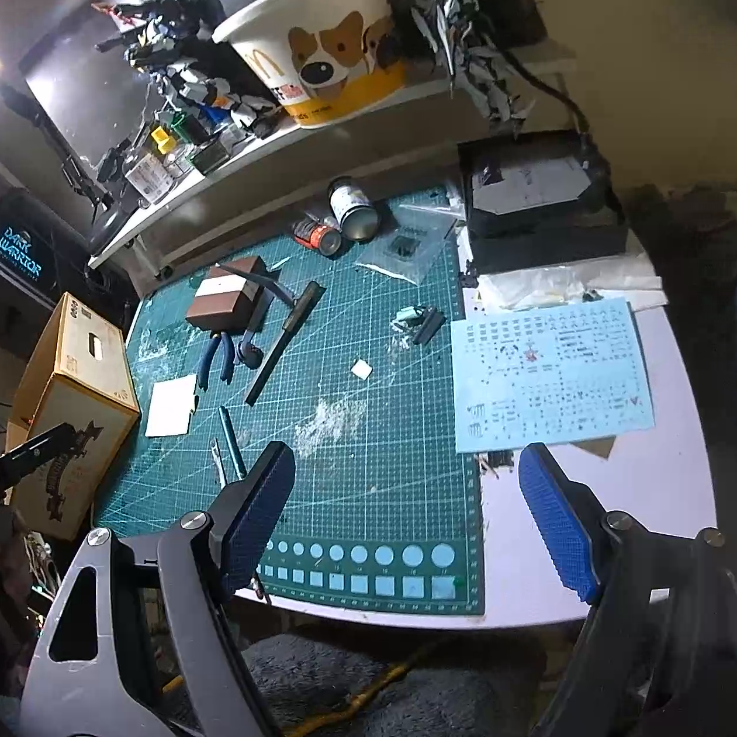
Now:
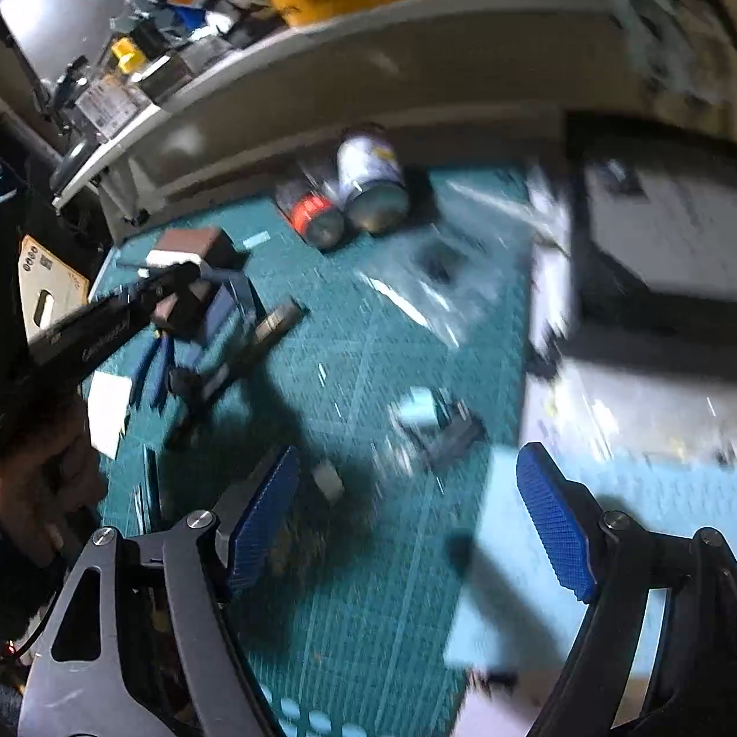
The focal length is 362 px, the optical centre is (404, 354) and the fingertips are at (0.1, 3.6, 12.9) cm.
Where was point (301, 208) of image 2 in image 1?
[314, 232]
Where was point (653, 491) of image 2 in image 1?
[548, 322]
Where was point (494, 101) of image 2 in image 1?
[418, 148]
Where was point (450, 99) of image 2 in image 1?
[392, 152]
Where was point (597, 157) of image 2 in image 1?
[478, 167]
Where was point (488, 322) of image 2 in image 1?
[435, 268]
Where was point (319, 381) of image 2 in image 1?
[346, 323]
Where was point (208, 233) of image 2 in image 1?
[249, 259]
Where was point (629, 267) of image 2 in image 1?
[489, 211]
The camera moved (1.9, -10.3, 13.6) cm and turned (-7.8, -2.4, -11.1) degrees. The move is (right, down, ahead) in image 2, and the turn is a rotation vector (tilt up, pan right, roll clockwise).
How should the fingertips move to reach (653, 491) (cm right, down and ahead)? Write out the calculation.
Same point in image 1: (548, 322)
Lens distortion: too large to triangulate
Estimated depth ≈ 13.0 cm
Right of the camera ≈ 11.6 cm
Down from the camera ≈ 6.4 cm
Offset = (right, down, depth) - fingertips = (11.6, 6.4, 13.0) - (0.1, 3.6, 12.9) = (11.5, 2.8, 0.1) cm
Between the fingers? no
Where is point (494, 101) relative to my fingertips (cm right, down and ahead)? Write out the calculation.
Same point in image 1: (418, 148)
Lens distortion: too large to triangulate
Estimated depth ≈ 22.9 cm
Right of the camera ≈ 7.1 cm
Down from the camera ≈ -20.1 cm
Offset = (right, down, depth) - fingertips = (7.1, -20.1, 22.9) - (0.1, 3.6, 12.9) = (7.0, -23.7, 10.0) cm
Between the fingers? no
